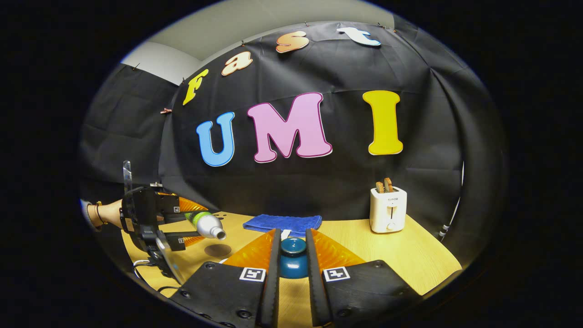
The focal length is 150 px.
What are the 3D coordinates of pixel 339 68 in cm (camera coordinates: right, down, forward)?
(22.0, -53.7, 51.2)

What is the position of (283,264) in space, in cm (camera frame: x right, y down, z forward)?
(-0.8, 8.6, 9.1)

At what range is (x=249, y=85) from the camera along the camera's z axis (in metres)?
0.695

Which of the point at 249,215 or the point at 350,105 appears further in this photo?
the point at 249,215

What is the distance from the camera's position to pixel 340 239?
43.3 centimetres

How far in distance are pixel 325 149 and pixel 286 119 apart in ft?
0.775

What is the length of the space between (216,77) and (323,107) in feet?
2.944

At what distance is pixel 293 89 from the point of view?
60.8 centimetres

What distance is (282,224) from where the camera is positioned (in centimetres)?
62.3

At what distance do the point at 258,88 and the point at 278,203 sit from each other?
0.704 m

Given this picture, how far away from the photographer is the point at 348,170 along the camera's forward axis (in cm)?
57.1

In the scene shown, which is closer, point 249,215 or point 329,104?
point 329,104

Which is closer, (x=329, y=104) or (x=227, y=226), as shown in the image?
(x=329, y=104)

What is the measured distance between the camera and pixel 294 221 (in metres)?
0.639

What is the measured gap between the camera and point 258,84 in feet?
2.206

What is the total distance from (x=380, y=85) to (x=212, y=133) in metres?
0.962

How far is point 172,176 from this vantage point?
0.878 metres

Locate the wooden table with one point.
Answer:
(423,255)
